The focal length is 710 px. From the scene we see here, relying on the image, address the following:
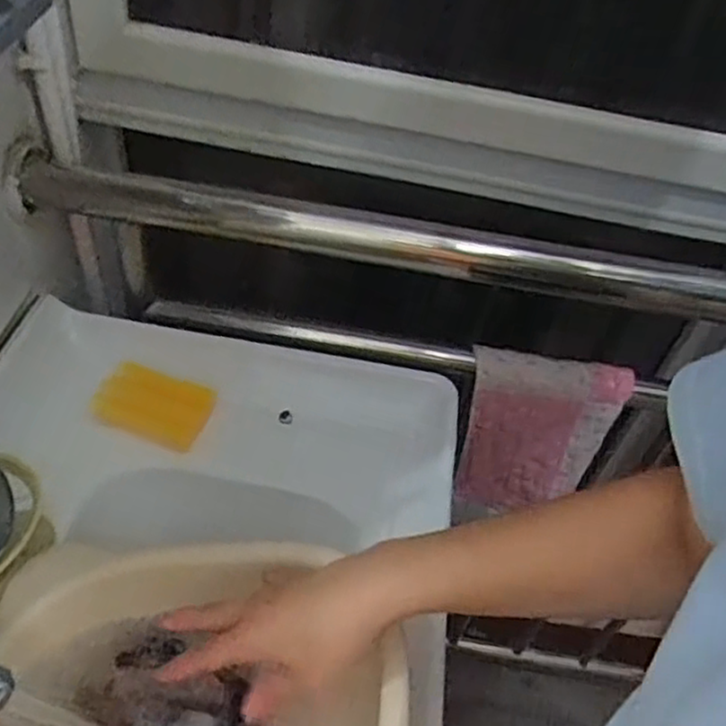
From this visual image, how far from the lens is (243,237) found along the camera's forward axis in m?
0.703

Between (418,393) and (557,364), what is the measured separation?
162mm

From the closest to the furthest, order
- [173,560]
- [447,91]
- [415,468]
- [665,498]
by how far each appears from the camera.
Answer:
[665,498]
[173,560]
[447,91]
[415,468]

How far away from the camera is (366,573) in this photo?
0.438 metres

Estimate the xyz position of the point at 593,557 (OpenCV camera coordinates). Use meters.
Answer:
(0.137, 0.115, 0.421)

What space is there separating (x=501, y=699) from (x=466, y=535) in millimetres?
1075

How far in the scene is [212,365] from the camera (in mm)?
754

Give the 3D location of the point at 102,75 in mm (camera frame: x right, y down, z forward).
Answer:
(-258, -286, 705)

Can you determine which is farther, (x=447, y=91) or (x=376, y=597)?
(x=447, y=91)

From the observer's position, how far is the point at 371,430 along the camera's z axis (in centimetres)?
74.0

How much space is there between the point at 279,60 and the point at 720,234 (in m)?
0.478

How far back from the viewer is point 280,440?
2.385 ft

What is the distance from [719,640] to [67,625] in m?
0.496

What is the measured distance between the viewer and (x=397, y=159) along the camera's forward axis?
0.721m

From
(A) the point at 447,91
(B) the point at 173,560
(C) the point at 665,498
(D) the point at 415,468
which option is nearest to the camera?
(C) the point at 665,498

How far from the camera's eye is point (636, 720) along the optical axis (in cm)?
30.6

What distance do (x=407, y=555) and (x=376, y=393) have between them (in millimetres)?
329

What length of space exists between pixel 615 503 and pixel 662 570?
4.5 centimetres

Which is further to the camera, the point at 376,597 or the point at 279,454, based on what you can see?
the point at 279,454

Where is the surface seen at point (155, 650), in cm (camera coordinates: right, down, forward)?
(-17.1, 23.6, 58.5)

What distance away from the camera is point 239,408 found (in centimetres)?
73.5

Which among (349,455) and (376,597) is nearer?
(376,597)

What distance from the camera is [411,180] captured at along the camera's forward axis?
2.428 feet
